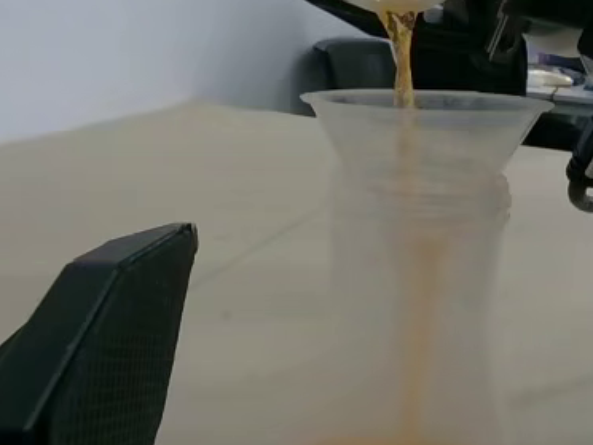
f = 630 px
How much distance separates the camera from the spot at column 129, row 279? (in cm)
8 centimeters.
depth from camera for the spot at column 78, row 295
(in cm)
7 centimeters.
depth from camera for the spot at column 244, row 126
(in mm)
826 millimeters.
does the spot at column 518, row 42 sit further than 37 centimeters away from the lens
No.
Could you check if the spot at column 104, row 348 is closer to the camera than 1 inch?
No.
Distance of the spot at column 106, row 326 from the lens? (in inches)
3 inches.
